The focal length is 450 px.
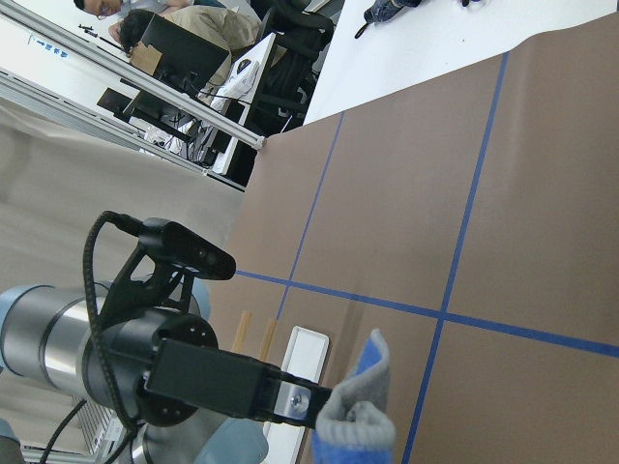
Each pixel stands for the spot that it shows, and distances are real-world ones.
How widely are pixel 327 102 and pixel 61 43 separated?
68.8cm

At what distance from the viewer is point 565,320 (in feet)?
1.50

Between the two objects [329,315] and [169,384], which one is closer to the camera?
[169,384]

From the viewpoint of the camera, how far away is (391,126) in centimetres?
82.8

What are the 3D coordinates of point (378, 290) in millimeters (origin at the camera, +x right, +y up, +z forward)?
(106, -94, 698)

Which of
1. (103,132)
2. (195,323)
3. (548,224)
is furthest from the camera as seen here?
(103,132)

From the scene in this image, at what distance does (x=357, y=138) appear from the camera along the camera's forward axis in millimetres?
910

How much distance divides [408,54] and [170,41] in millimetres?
1191

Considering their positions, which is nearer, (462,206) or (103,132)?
(462,206)

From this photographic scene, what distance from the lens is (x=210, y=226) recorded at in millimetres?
1800

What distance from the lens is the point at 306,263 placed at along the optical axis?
0.90 metres

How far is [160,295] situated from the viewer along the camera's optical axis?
1.100ft

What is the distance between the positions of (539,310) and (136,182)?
1.50m

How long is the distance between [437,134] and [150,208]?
126.3 cm

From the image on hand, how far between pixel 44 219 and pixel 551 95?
5.018 ft

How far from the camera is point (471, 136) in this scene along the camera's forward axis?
654 mm

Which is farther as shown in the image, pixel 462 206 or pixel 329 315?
pixel 329 315

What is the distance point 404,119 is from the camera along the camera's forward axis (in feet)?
2.63

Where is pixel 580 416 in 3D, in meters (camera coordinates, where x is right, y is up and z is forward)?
(0.252, -0.174, 0.416)

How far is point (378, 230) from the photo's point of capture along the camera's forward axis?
750 millimetres

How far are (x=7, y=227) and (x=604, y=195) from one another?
1615mm

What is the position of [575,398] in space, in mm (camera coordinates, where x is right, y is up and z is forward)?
(252, -160, 424)

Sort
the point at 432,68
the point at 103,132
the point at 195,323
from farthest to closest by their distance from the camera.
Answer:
the point at 103,132 > the point at 432,68 > the point at 195,323
